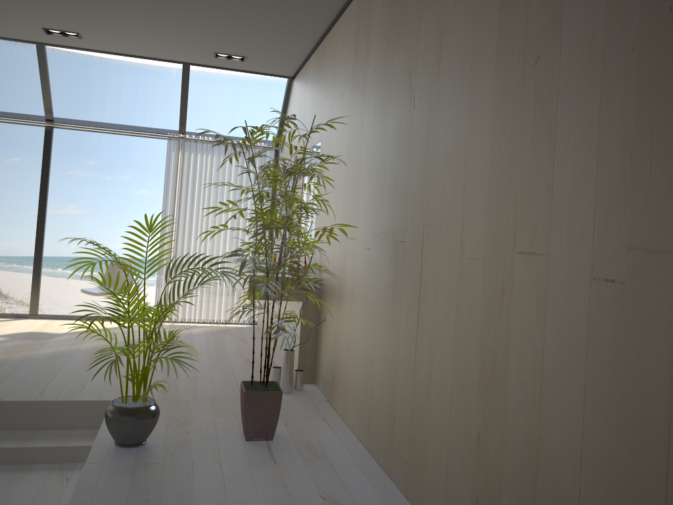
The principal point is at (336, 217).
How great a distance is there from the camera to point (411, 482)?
2.45m

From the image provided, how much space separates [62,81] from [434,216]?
15.6 meters

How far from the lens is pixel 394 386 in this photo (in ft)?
8.91

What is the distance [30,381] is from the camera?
383cm

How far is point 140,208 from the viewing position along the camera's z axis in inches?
638

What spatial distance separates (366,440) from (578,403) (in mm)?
1776

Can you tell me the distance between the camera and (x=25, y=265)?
49.6ft

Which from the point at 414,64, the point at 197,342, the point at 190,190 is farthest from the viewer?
the point at 190,190

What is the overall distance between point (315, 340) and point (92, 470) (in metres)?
1.96

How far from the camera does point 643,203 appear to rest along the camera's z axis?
132 centimetres

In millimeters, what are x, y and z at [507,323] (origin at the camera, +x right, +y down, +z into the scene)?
(537, 332, 1830)

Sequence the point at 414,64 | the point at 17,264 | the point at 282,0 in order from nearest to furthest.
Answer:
1. the point at 414,64
2. the point at 282,0
3. the point at 17,264

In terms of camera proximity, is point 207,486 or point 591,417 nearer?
point 591,417

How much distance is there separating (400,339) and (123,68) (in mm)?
15517

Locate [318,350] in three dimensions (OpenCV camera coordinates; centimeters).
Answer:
(-13, 96, 423)

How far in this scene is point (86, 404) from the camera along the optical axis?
3507 mm

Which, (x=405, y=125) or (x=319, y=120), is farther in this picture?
(x=319, y=120)

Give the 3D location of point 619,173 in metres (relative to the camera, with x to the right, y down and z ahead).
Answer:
(0.68, -0.11, 1.40)

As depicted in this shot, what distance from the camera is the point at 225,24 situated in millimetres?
4757

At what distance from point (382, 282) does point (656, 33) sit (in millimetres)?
1899

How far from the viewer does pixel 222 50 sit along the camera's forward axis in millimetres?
5450

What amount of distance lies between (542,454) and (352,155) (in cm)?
241

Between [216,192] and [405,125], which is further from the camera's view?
[216,192]
